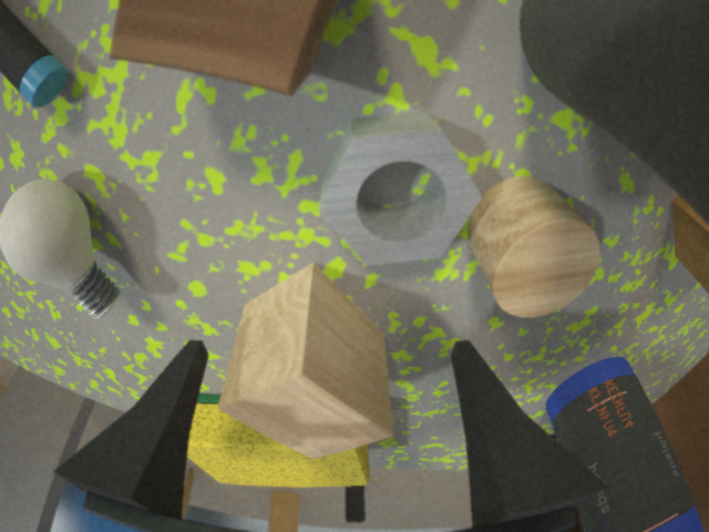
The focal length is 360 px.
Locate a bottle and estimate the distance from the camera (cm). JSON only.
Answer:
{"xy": [622, 451], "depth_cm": 13.5}

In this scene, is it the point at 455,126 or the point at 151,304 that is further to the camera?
the point at 151,304

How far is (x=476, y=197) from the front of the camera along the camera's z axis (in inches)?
3.60

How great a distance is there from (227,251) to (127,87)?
0.068 m

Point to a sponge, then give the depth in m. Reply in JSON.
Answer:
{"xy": [264, 456], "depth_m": 0.161}

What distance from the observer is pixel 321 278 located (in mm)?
128

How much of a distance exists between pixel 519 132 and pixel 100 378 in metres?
0.259

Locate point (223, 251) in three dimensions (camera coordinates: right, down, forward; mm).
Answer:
(-48, -6, 125)

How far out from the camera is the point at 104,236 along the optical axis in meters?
0.119

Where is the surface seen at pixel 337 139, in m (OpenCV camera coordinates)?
(-0.005, -0.038, 0.101)

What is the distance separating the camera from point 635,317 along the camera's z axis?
0.517ft

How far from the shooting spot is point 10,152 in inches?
3.58

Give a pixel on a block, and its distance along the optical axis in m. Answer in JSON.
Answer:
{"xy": [309, 369], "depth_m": 0.094}

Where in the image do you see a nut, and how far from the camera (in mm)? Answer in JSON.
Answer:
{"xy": [411, 221], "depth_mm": 107}

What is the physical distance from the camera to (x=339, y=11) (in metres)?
0.078

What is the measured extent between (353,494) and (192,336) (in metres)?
2.452

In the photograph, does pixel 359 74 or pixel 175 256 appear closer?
pixel 359 74

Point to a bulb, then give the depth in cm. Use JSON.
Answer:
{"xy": [55, 244], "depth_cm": 8.6}

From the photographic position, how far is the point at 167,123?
95mm

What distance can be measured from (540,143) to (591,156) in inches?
0.92

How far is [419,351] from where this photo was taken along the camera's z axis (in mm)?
162

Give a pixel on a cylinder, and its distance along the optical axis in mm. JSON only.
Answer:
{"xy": [532, 246], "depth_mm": 90}
